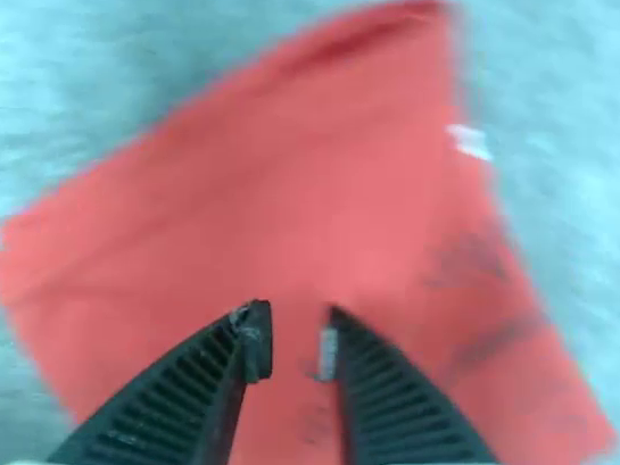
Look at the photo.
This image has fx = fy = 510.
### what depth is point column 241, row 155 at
17.1 centimetres

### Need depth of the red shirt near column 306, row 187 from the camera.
17.5 centimetres

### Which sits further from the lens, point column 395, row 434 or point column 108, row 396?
Point column 108, row 396

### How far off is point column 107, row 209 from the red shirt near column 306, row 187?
6.6 centimetres

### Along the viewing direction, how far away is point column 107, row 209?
16.8 centimetres

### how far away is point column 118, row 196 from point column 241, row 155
4.2 centimetres

